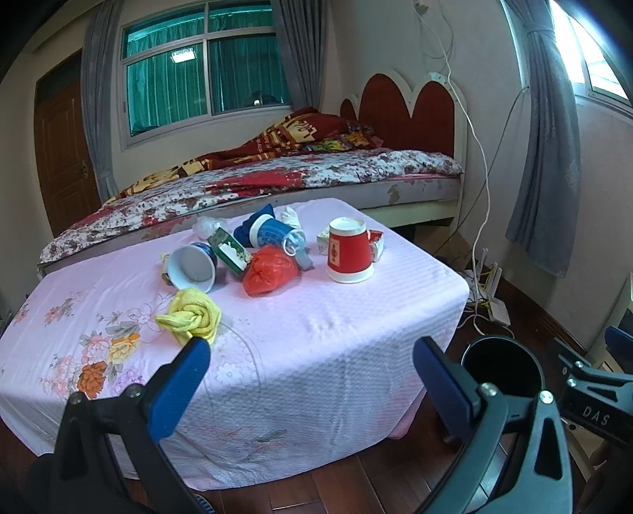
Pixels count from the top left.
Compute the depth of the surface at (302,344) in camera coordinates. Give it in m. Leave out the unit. 0.263
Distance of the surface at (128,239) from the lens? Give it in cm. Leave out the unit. 62.8
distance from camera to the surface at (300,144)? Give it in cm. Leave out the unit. 146.3
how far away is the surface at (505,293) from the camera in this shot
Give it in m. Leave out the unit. 0.847
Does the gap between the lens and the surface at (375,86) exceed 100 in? Nope
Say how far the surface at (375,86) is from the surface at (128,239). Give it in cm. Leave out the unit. 172.5
